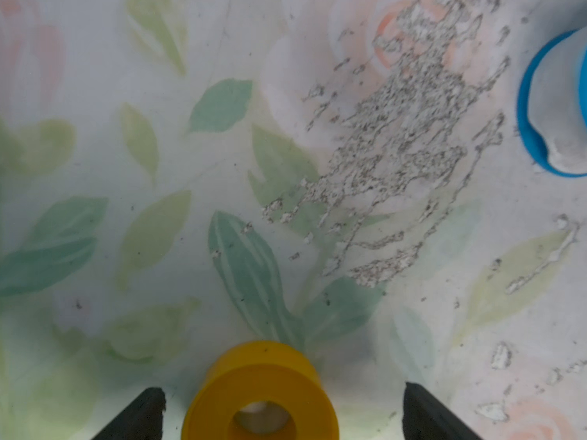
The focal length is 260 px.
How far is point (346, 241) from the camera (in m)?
0.10
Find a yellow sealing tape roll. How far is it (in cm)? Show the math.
Position in the image: (262, 371)
Opposite edges: (194, 399), (329, 399)
Size in the image = 329 - 194 = 135 px
Physical size ≈ 4.6 cm
Distance from the camera = focal length × physical size / size in the image = 260 × 4.6 / 135 = 8.9 cm
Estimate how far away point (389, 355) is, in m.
0.11
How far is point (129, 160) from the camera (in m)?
0.10
